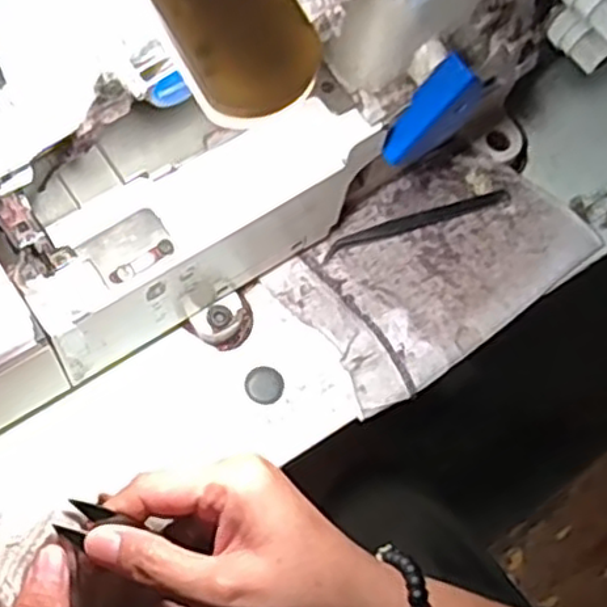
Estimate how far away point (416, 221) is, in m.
0.548
